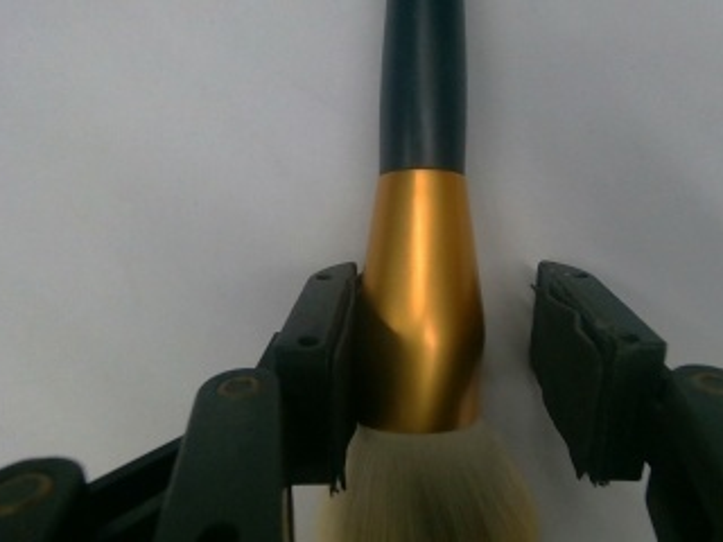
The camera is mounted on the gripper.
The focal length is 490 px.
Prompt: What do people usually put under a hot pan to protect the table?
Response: A trivet or heatproof mat

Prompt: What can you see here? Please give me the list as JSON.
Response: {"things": ["brush with a dark handle, gold-coloured ferrule and pale bristles", "two black gripper fingers", "plain pale surface"]}

Prompt: Estimate depth: point column 613, row 355. No need to be exact.
Response: 64 millimeters

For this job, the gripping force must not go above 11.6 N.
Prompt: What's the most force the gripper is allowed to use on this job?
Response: The gripping force is limited to 11.6 N.

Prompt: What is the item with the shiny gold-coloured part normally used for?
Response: Applying makeup powder

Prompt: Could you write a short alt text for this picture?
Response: A soft brush with a dark handle and a gold-coloured ferrule lies on a pale surface between two black gripper fingers.

Prompt: I wonder if point column 281, row 245 is further away from the camera than the brush at column 421, row 281.
Response: yes

Prompt: Find the distance between point column 638, row 102 and the camera. No need to be exact.
Response: 101 millimeters

